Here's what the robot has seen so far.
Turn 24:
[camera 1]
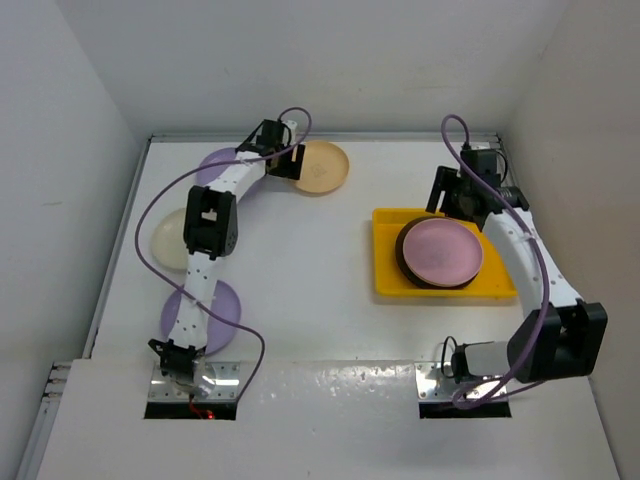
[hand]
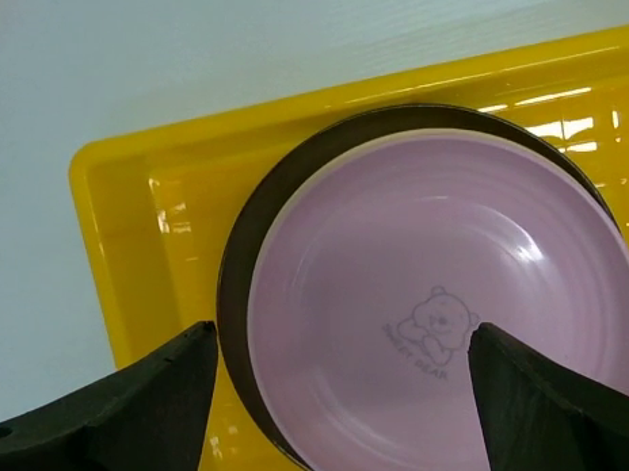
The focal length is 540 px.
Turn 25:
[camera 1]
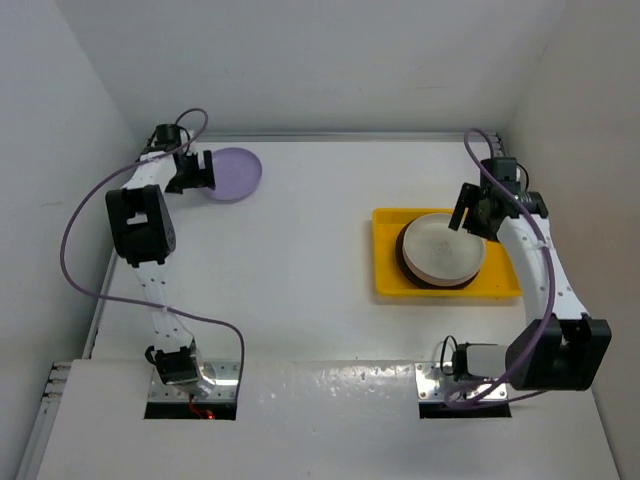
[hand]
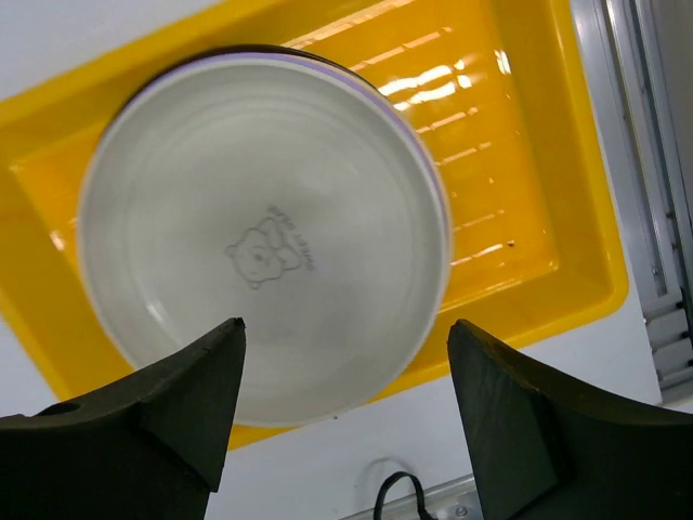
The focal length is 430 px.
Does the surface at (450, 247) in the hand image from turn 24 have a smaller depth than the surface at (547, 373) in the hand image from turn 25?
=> no
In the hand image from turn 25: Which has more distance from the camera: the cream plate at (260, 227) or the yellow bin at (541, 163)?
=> yellow bin
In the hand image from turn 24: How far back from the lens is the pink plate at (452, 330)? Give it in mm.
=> 280
